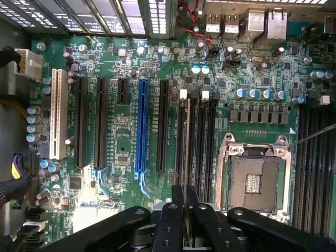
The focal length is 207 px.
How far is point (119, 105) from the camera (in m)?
0.209
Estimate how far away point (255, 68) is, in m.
0.209
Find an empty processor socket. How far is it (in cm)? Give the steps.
Position in the image: (254, 178)
Endpoints: (216, 174), (290, 179)
Size in the image = √((290 − 216)² + (179 − 174)²) = 74 px
Physical size ≈ 7.7 cm
Depth = focal length × physical size / size in the image = 207 × 7.7 / 74 = 21.5 cm
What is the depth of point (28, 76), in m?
0.191
